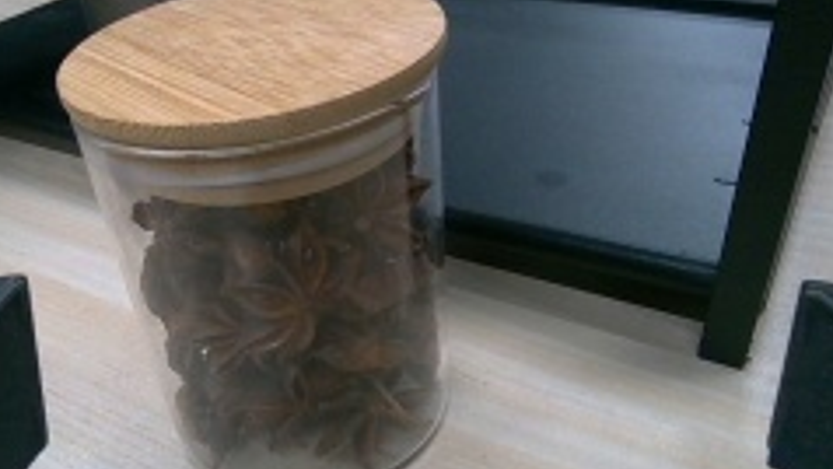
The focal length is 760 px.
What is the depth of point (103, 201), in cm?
13.5
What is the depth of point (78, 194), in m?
0.279
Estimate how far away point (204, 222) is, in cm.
12.1
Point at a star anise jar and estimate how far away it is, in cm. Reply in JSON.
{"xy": [246, 96], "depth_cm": 11.5}
